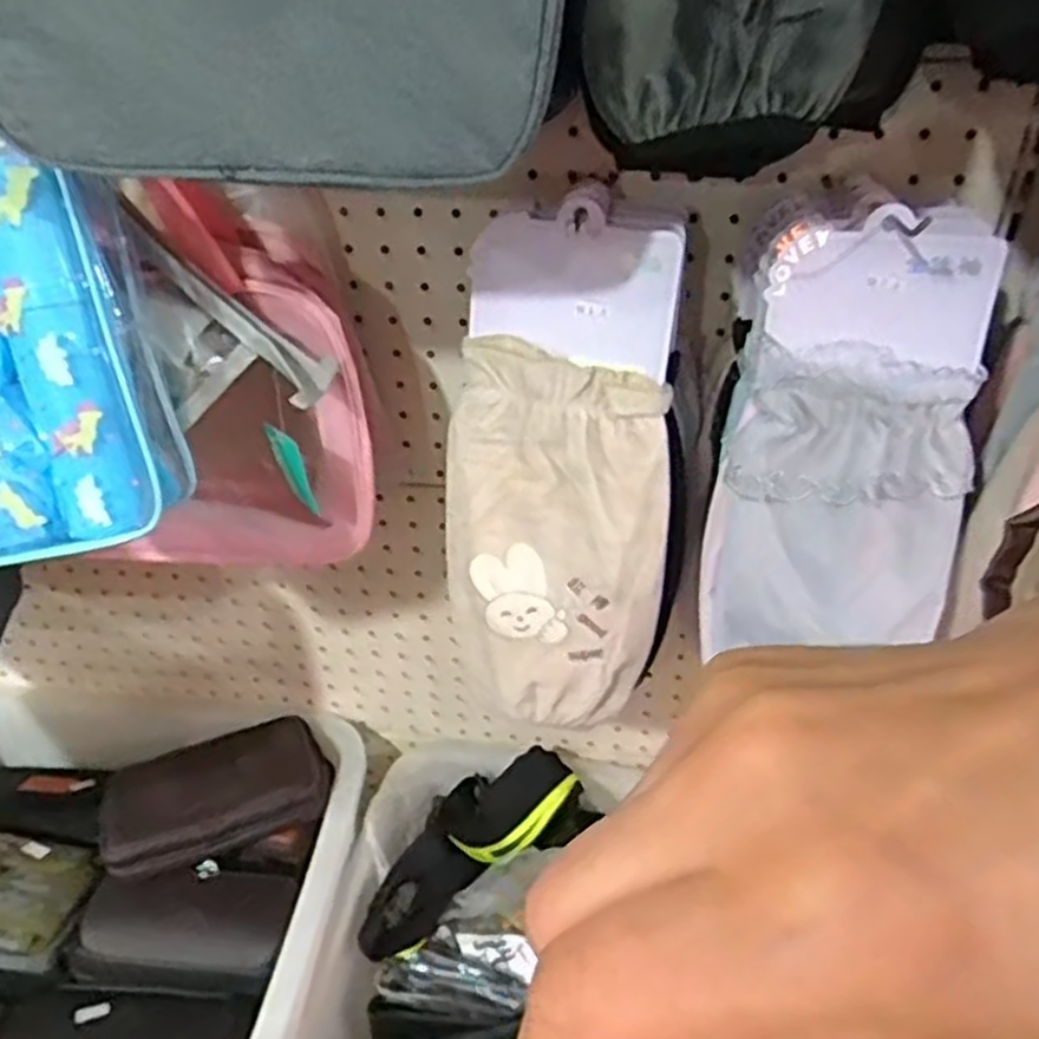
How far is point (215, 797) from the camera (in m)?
0.750
